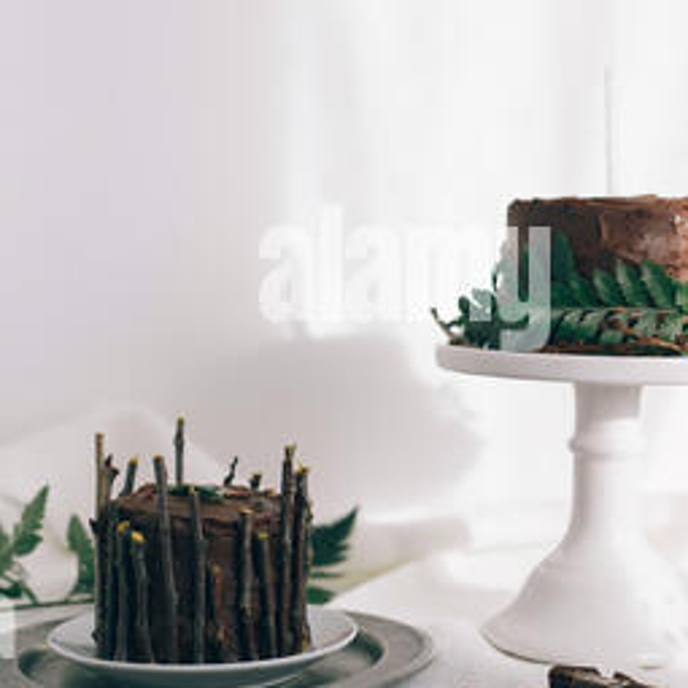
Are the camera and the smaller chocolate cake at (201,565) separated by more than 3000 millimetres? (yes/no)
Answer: no
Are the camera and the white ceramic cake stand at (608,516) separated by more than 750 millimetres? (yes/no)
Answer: yes
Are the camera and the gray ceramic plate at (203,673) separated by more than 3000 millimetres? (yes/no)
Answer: no
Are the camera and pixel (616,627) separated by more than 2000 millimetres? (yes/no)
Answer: no
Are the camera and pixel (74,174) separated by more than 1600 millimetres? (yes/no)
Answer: yes
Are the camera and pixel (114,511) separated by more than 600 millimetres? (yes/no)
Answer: yes
